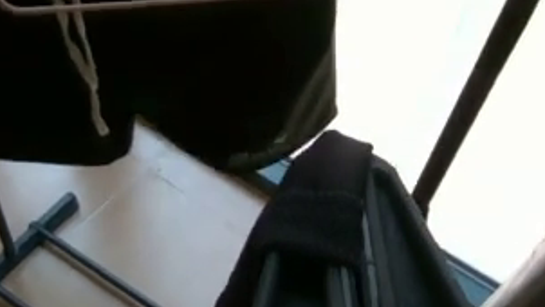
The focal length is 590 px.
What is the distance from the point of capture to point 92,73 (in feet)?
2.081

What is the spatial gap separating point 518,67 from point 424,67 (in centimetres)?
18.8

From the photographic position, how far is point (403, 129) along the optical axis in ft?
4.284

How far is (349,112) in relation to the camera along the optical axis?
1376mm

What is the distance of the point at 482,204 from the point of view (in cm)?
129.3

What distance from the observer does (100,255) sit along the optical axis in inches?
55.61

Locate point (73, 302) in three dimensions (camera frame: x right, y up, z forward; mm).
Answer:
(-446, -337, 1331)

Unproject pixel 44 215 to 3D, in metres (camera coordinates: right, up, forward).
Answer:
(-0.547, -0.151, 1.442)

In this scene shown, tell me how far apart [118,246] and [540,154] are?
0.974m

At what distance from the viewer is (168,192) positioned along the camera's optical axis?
1.541 meters

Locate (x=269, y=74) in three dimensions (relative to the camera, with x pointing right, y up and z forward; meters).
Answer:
(0.000, 0.089, 0.676)

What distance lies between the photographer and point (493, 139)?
117.3 centimetres

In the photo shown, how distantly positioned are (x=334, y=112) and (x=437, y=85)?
417 millimetres

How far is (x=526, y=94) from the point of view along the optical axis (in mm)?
1074

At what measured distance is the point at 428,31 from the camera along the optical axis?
1125 mm
